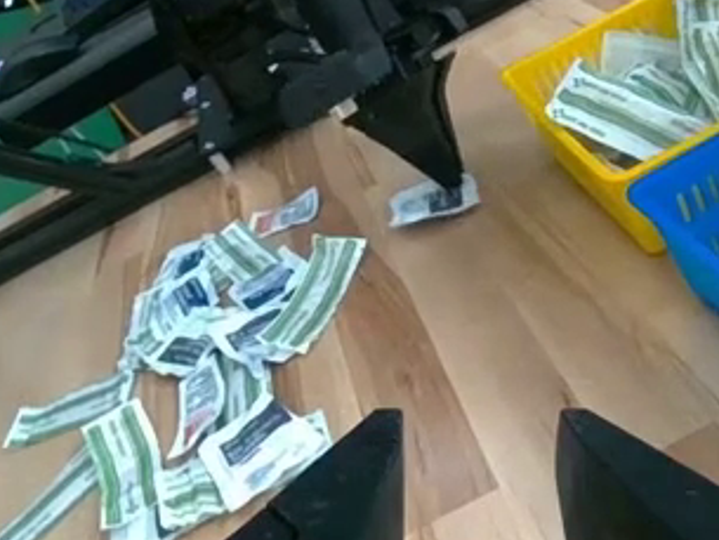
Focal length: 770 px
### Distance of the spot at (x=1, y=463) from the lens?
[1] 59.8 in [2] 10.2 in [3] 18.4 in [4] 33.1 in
[3]

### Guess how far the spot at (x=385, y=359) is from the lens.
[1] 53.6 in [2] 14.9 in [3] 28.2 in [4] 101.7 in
[2]

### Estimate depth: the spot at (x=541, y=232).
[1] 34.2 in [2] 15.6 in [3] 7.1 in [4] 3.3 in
[2]

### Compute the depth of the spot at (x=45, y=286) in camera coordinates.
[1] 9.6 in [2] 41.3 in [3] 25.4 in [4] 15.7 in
[3]

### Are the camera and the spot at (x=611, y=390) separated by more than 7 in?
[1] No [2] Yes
[2]

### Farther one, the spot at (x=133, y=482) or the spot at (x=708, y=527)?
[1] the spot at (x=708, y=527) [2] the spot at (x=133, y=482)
[2]

